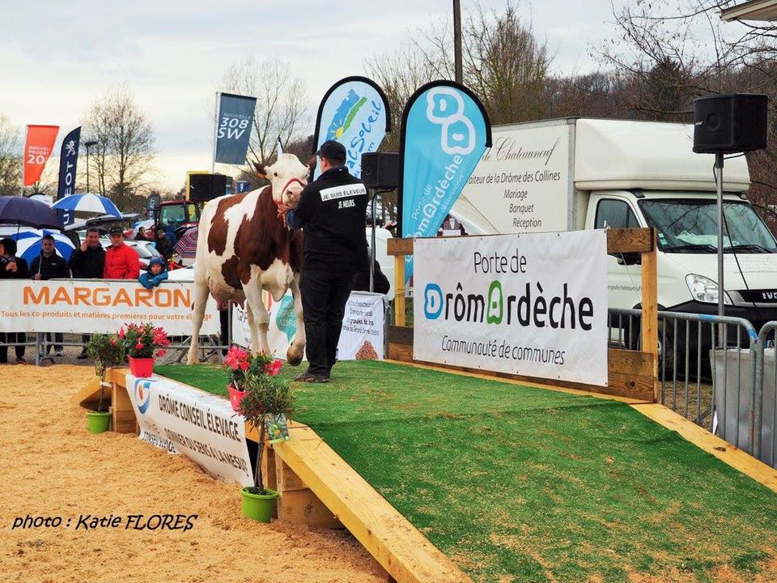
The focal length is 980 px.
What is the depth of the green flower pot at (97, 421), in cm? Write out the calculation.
Opposite edges: (87, 422), (110, 422)
True size ≈ 23.2 cm
Size in pixels = 110 − 87 = 23 px
Depth = focal length × true size ÷ size in pixels = 980 × 23.2 ÷ 23 = 988.5 cm
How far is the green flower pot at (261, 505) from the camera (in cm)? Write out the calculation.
Opposite edges: (241, 505), (276, 505)
True size ≈ 22.4 cm
Size in pixels = 276 − 241 = 35 px
Depth = focal length × true size ÷ size in pixels = 980 × 22.4 ÷ 35 = 627.2 cm
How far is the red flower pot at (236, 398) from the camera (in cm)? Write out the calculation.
Opposite edges: (229, 384), (238, 412)
True size ≈ 20.6 cm
Size in pixels = √((238 − 229)² + (412 − 384)²) = 29 px
Depth = focal length × true size ÷ size in pixels = 980 × 20.6 ÷ 29 = 696.1 cm
